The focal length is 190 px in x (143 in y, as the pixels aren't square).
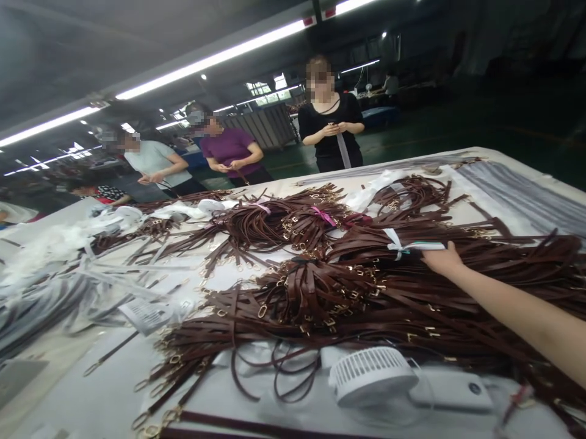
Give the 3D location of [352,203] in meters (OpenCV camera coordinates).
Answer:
(0.348, -0.121, 1.093)

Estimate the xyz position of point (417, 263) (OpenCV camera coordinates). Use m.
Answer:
(0.413, 0.197, 0.605)

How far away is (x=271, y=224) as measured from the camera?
3.729 feet

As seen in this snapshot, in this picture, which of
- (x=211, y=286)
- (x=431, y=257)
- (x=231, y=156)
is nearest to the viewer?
(x=431, y=257)

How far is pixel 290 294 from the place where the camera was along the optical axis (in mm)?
576

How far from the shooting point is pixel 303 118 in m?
1.454

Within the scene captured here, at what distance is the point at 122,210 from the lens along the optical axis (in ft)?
6.522

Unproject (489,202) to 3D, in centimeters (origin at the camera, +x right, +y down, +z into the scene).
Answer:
(90.3, -10.3, 81.8)

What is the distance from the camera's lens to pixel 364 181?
1.317m

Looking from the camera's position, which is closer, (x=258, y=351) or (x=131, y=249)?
(x=258, y=351)

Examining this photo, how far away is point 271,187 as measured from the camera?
1.727 metres

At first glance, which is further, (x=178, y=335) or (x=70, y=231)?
(x=70, y=231)

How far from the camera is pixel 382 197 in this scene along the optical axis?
1.027 meters

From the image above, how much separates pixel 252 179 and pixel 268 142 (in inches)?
197.07

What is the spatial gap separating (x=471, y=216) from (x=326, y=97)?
4.225ft

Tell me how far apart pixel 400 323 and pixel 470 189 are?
0.963 meters

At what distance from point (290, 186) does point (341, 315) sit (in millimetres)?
1320

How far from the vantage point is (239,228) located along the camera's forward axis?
42.07 inches

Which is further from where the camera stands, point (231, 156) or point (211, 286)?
point (231, 156)

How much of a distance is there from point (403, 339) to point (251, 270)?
0.656 meters

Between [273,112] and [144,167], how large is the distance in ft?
18.109

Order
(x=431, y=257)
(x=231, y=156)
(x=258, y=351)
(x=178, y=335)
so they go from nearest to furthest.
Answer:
1. (x=431, y=257)
2. (x=258, y=351)
3. (x=178, y=335)
4. (x=231, y=156)

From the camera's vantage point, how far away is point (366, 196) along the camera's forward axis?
42.84 inches
